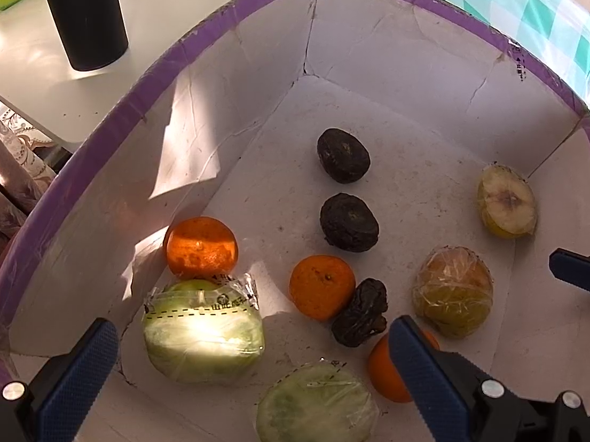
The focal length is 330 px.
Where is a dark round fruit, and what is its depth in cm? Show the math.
Position in the image: (349, 226)
Edge pixels: (334, 195), (362, 251)
Size in the image = sqrt((362 - 334)^2 + (251 - 195)^2) = 63 px
Real size ≈ 3.9 cm
Distance = focal length * real size / size in the image = 330 * 3.9 / 63 = 20.4 cm
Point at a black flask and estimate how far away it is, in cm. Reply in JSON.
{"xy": [100, 33], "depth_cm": 24.2}
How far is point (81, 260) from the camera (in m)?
0.127
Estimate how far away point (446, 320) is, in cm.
17.7
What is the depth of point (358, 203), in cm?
20.5
